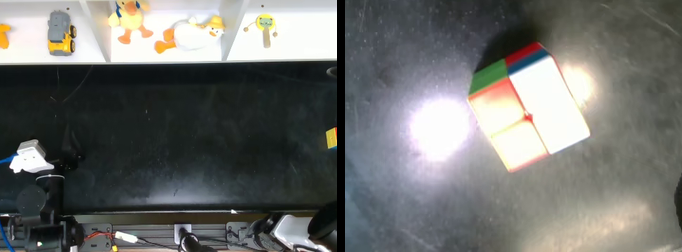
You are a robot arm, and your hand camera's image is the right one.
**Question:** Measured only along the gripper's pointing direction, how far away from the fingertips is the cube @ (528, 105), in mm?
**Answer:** 68

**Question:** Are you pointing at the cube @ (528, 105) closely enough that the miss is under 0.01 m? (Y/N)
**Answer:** N

